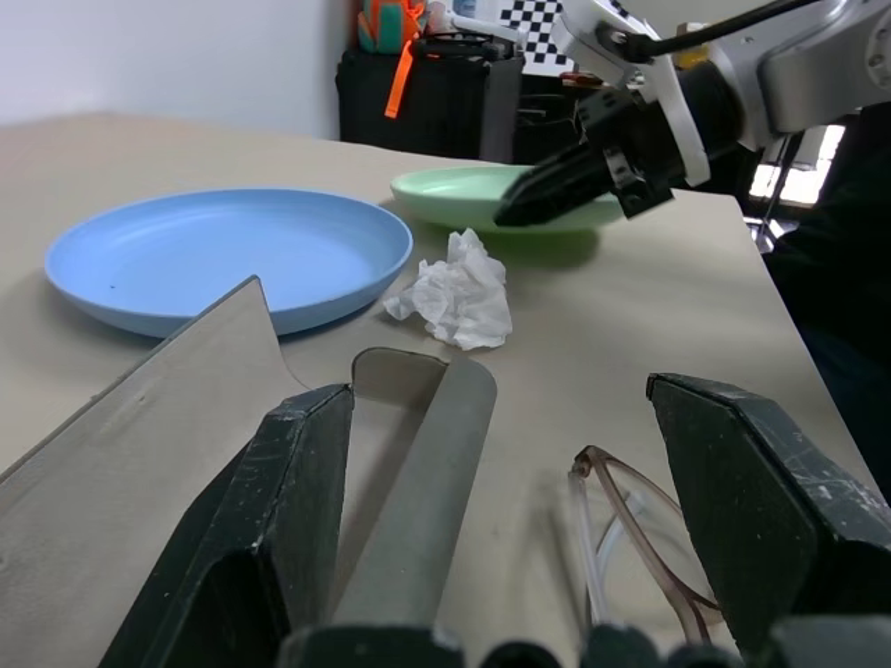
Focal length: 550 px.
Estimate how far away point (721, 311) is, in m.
0.321
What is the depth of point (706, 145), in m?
0.282
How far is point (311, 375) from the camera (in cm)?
23.5
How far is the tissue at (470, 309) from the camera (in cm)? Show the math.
Actual span ≈ 6.2 cm
Edges: (420, 262), (504, 340)
Span in pixels = √((504 − 420)² + (340 − 262)²) = 115 px
Depth = focal length × actual span / span in pixels = 550 × 6.2 / 115 = 29.7 cm
